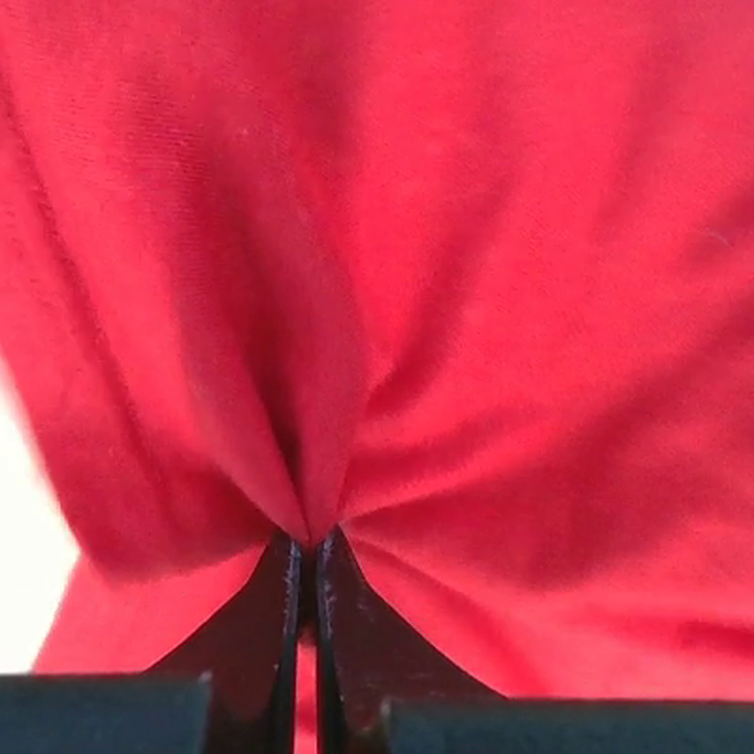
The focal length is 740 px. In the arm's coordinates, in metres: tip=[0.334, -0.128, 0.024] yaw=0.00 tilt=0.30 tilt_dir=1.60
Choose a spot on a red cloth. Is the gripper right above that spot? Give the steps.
Red cloth: at (509, 281)
Where the gripper would land: (310, 498)
Offset right in the picture ≈ 0.035 m
Offset up in the picture ≈ 0.052 m
Picture right, in the arm's axes = (cos(yaw), sin(yaw)) = (cos(0.00), sin(0.00)) = (1.000, 0.000)
Picture up, in the arm's axes = (-sin(yaw), cos(yaw)) = (0.000, 1.000)
Move = offset right * picture right + offset up * picture up = 0.035 * (1.000, 0.000) + 0.052 * (0.000, 1.000) = (0.035, 0.052) m
Target = tip + move = (0.334, -0.128) + (0.035, 0.052) = (0.369, -0.076) m
Distance to move = sqrt(0.035^2 + 0.052^2) = 0.063 m
Lined up (within 0.02 m)? 0.063 >= 0.02, so no
